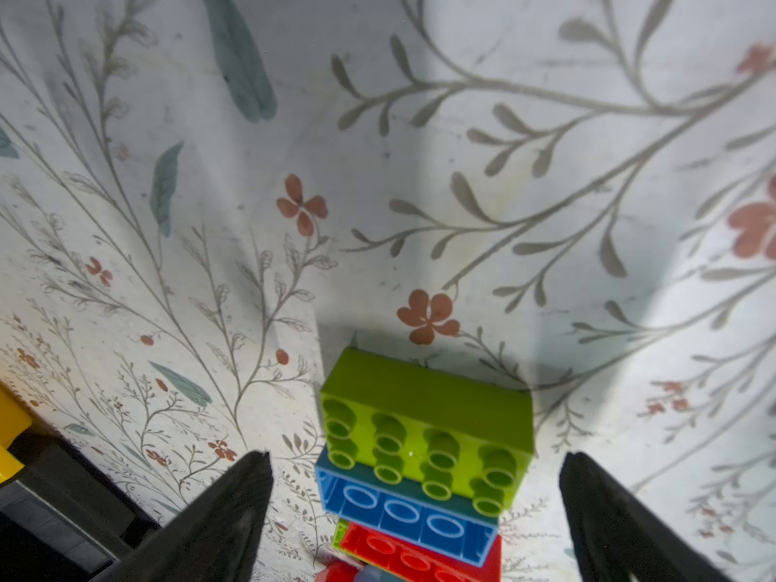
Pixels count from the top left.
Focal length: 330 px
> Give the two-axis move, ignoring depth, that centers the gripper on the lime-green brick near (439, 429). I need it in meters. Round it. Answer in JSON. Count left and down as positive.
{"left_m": 0.00, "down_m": -0.01}
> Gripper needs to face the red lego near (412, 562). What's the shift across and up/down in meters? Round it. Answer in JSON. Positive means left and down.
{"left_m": 0.00, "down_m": 0.08}
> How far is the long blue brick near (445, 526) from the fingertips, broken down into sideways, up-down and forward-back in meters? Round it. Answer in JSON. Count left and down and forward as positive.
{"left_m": -0.01, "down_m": 0.04, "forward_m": 0.01}
